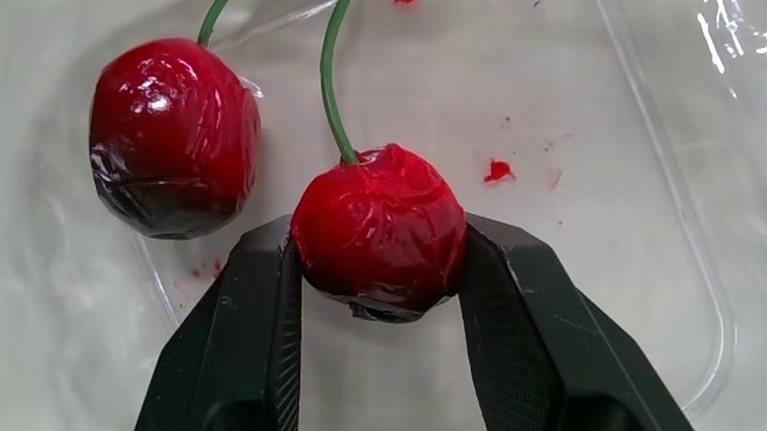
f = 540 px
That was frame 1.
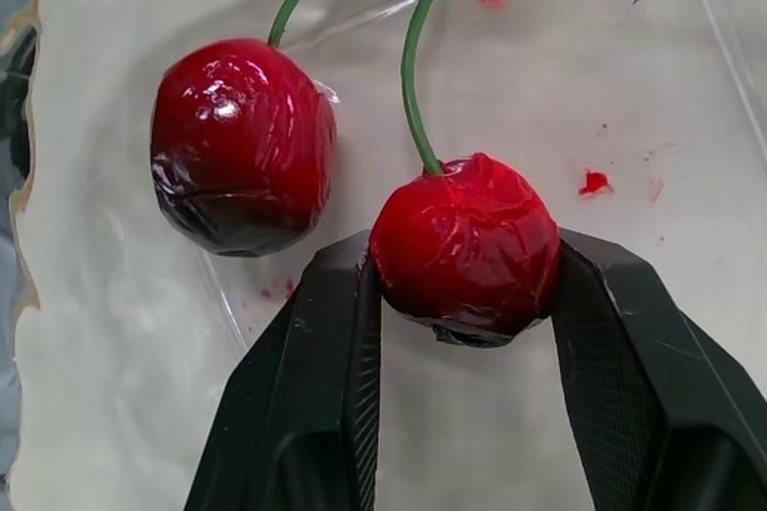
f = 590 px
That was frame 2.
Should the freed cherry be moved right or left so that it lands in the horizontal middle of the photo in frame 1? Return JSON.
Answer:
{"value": "right"}
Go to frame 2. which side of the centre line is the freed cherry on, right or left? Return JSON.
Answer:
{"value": "left"}
